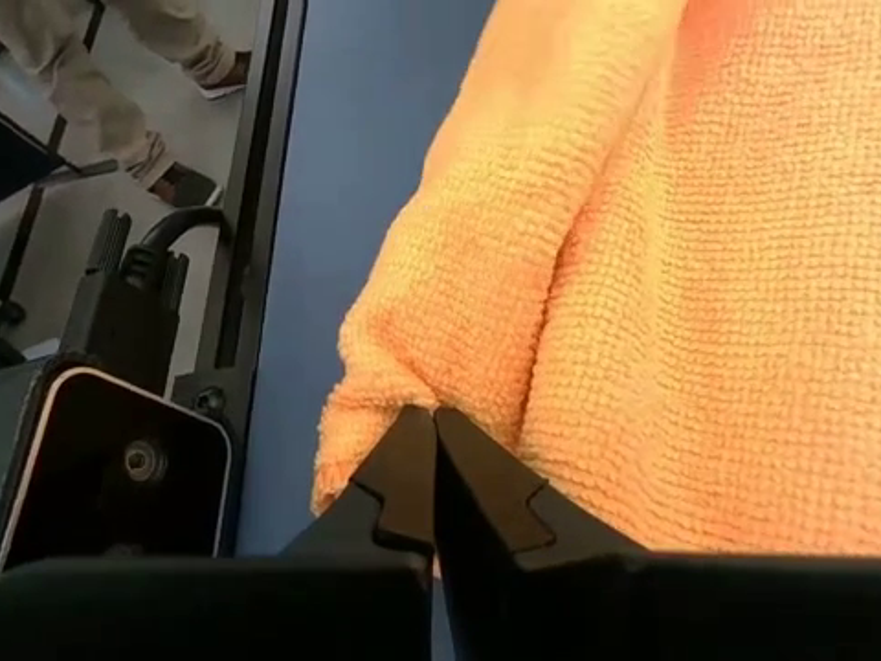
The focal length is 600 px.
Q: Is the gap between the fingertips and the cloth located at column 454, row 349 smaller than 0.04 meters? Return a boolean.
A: true
